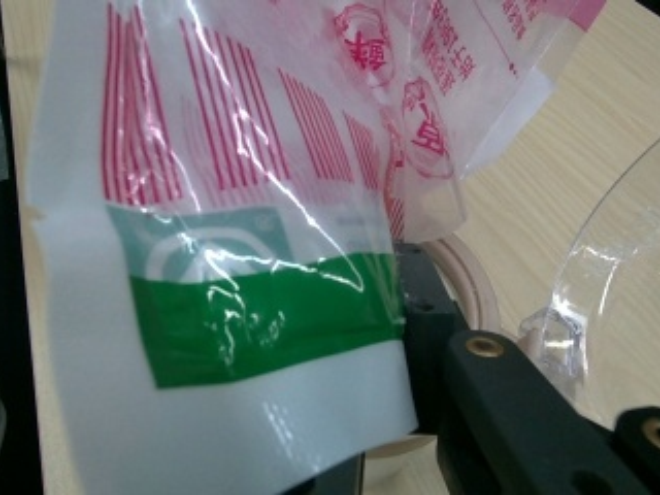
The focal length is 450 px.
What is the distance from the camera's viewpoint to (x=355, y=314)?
2.90 inches

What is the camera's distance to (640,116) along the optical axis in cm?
35.1

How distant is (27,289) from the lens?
227 mm

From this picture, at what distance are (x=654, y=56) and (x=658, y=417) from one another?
18.84 inches

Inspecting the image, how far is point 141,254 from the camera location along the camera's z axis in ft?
0.22

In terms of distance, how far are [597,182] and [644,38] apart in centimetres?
23.7

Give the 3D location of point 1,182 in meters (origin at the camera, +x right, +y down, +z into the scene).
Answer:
(-0.285, -0.056, 0.394)

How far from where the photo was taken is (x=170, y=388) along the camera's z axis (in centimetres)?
6.4

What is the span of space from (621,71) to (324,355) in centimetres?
44.8

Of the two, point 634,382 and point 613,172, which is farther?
point 613,172

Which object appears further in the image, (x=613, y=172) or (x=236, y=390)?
(x=613, y=172)

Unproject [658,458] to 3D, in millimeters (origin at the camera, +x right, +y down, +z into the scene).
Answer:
(40, 26, 54)

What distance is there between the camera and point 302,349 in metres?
0.07

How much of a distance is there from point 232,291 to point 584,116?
0.37 m

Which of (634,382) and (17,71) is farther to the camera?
(17,71)

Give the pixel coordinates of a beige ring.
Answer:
(471,281)

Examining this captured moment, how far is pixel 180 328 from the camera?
65 millimetres

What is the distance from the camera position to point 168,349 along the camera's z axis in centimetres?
6.4
